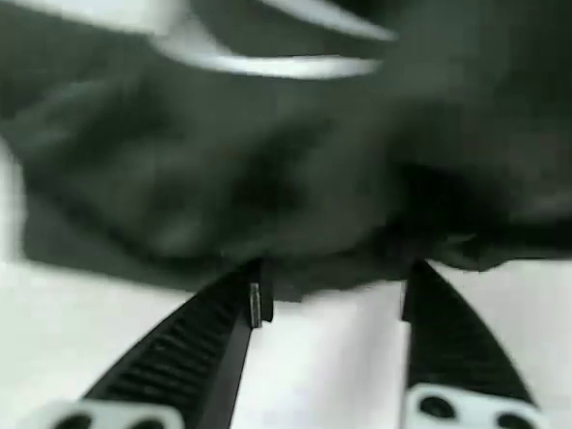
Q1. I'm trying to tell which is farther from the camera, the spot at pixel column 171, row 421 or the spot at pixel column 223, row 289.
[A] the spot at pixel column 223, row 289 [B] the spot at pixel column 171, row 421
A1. A

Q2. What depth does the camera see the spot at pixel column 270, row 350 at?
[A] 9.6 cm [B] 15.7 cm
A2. B

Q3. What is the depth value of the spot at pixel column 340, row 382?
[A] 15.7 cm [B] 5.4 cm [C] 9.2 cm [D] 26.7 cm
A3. A

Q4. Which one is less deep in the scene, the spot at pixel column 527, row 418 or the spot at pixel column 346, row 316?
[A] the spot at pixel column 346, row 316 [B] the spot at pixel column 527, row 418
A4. B

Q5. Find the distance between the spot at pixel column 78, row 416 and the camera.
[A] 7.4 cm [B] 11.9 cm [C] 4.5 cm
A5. A

